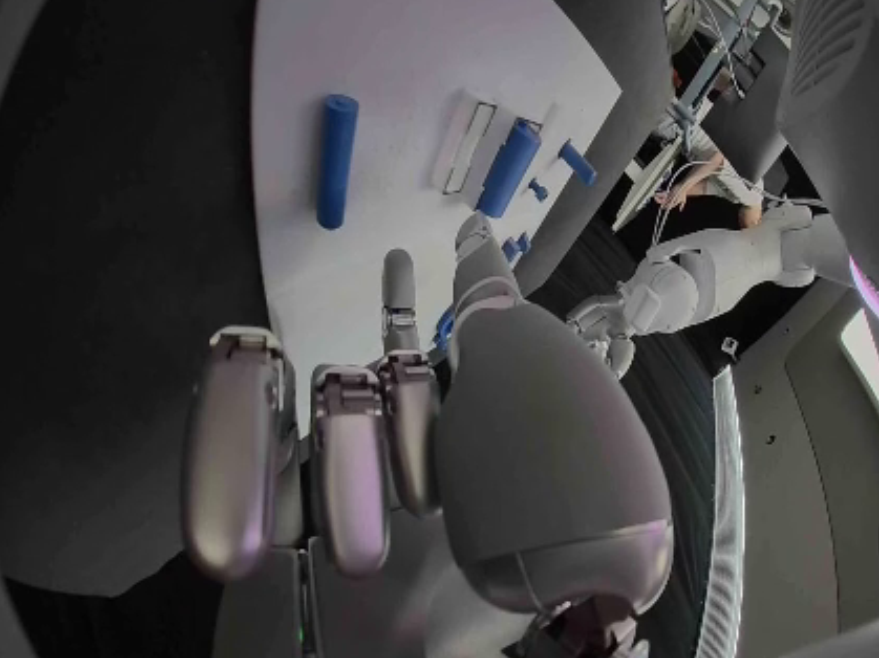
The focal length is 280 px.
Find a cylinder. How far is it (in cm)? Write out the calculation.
Position in the image: (334, 160)
Endpoints: (330, 229), (341, 96)
Apparent size = √((341 - 330)² + (229 - 96)²) = 133 px
True size ≈ 5.0 cm
Depth = focal length × true size / apparent size = 280 × 5.0 / 133 = 10.5 cm
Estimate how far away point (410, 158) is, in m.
0.148
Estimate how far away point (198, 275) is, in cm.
10.1
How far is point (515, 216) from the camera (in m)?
0.301
